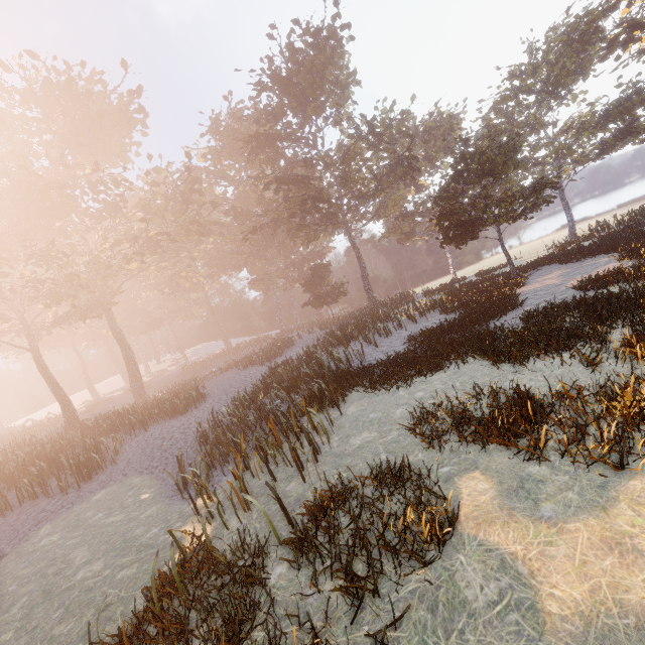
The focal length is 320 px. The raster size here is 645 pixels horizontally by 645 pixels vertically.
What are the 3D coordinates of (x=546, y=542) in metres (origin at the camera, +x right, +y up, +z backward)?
(2.63, -2.59, -3.79)

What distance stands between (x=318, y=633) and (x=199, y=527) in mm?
4547

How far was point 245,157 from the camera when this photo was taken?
48.2m

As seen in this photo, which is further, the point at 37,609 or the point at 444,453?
the point at 37,609

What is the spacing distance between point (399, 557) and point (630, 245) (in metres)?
19.9

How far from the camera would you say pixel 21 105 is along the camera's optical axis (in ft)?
96.4

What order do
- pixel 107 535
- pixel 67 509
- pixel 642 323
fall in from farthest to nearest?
pixel 67 509 > pixel 107 535 > pixel 642 323

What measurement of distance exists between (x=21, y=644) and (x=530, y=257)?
34.3 metres

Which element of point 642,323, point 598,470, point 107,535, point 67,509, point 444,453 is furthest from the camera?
point 67,509

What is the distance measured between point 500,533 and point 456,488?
1.08 meters

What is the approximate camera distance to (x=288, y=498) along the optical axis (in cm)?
689

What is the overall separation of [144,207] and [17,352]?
29.9m

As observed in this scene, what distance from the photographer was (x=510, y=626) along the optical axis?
3.15 metres

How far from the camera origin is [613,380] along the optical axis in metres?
6.29

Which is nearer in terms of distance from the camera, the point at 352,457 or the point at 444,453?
the point at 444,453

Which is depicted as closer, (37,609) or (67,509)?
(37,609)

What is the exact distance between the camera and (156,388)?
4597 cm

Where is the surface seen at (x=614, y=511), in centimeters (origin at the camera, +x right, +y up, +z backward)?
(346, -224, -382)

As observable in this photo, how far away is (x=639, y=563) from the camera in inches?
127

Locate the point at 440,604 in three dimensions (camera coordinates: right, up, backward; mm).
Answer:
(1323, -3147, -3604)

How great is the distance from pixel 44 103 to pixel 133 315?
31.6 meters

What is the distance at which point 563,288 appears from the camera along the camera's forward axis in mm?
14047

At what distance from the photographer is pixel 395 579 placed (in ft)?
13.5
